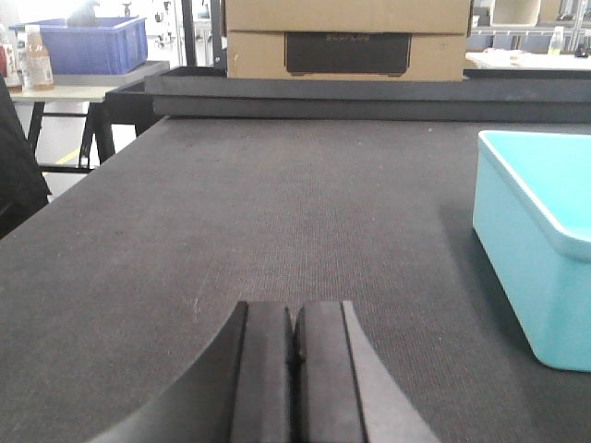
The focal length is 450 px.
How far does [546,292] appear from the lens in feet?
1.016

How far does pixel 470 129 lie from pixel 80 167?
3.574 feet

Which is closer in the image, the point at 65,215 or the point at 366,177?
the point at 65,215

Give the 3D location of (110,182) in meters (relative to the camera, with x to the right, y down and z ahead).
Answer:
(-0.239, -0.023, 0.646)

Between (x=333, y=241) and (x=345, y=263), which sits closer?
(x=345, y=263)

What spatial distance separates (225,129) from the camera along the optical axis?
88.5 centimetres

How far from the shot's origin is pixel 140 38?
64.40 inches

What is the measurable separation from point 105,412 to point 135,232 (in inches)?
9.58

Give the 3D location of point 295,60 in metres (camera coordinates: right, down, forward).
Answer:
(0.022, -0.272, 0.919)

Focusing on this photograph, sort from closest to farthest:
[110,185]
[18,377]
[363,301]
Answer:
[18,377] < [363,301] < [110,185]

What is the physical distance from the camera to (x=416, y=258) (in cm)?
45.0

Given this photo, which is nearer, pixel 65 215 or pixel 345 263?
pixel 345 263

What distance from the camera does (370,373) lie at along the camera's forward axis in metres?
0.084

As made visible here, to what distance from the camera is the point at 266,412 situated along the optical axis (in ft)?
0.242

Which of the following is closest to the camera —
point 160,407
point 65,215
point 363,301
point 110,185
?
point 160,407

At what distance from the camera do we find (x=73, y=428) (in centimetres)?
27.2

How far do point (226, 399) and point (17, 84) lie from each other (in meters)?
1.575

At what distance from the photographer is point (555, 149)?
477mm

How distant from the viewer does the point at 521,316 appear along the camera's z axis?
1.158 ft

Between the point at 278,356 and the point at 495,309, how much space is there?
0.341 metres

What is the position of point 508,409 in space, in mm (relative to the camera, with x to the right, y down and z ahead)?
(136, 128, 289)

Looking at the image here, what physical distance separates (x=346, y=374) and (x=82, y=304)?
351 mm

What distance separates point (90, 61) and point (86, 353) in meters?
1.299
